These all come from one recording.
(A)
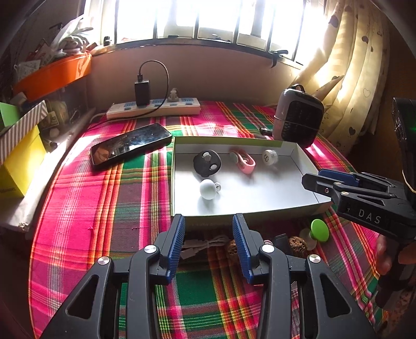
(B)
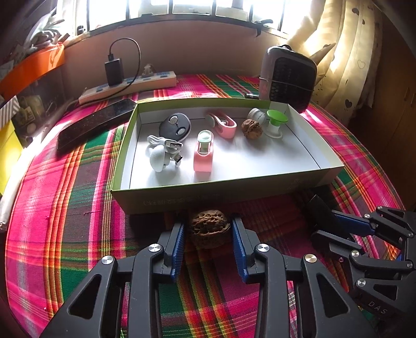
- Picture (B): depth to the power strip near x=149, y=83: 308 mm
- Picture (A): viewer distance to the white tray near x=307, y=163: 258 mm
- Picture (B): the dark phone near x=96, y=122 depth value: 204 mm
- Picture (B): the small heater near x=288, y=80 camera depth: 229 mm
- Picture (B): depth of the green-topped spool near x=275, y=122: 196 mm
